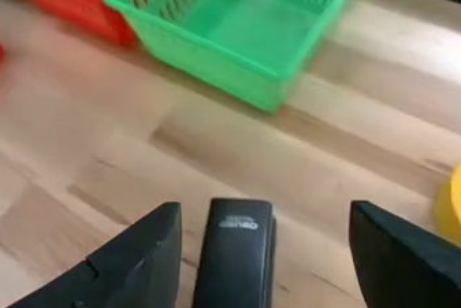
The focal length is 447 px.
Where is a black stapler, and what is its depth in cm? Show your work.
Location: (235, 273)
Edges: (195, 292), (271, 297)
Apparent span = √((271 − 195)² + (297 − 292)²) = 76 px
Physical span ≈ 3.1 cm
Distance = focal length × physical span ÷ apparent span = 447 × 3.1 ÷ 76 = 18.2 cm
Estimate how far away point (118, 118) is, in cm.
26.7
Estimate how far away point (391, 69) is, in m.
0.269
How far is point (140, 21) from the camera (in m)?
0.232
